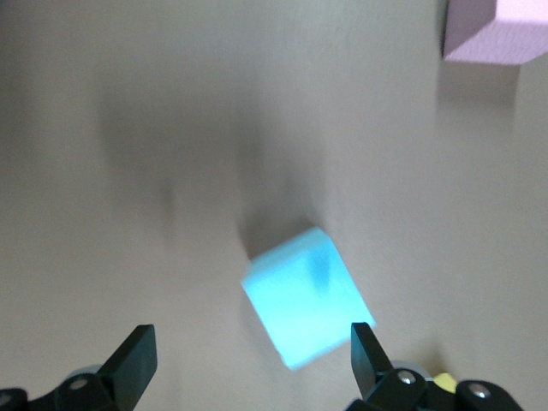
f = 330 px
Input: Verify: TCP axis passes within 0.05 meters of the blue block located at [303, 294].
A) No B) Yes
Output: B) Yes
Input: Work out how far the pink block located at [495, 32] is from the camera's viewpoint.
A) 0.206 meters B) 0.114 meters
Output: A) 0.206 meters
Input: What's the remaining forward stroke to the blue block located at [303, 294]?
A) 0.025 meters B) 0.015 meters C) 0.009 meters
Output: A) 0.025 meters
Input: Please say if the pink block located at [495, 32] is on the left or right of the tool.
A) right B) left
Output: A) right
